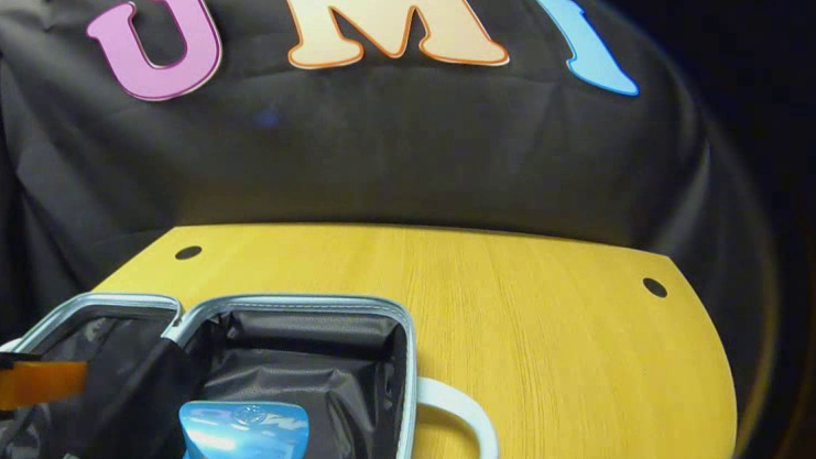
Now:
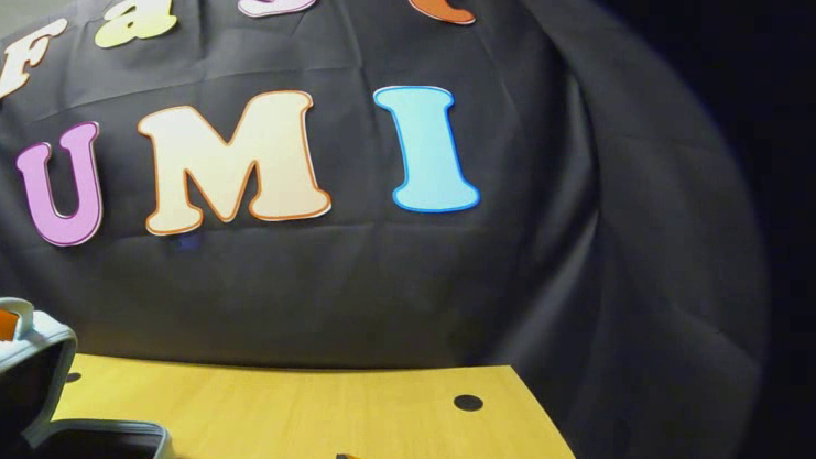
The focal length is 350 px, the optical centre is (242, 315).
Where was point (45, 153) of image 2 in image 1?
[128, 11]
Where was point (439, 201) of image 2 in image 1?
[608, 82]
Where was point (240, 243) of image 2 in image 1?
[413, 81]
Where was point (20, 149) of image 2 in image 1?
[89, 18]
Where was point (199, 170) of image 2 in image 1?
[348, 7]
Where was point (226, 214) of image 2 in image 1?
[392, 49]
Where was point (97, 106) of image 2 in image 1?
out of view
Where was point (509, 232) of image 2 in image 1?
[653, 127]
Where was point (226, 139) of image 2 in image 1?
out of view
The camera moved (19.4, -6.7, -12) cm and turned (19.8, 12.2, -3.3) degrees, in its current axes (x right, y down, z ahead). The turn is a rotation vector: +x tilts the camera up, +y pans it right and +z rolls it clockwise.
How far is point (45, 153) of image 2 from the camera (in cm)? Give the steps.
Match in image 1: (128, 11)
Lens distortion: too large to triangulate
Estimated depth ~ 66.6 cm
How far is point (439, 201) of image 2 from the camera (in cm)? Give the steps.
Match in image 1: (608, 82)
Lens distortion: too large to triangulate
Estimated depth ~ 58.0 cm
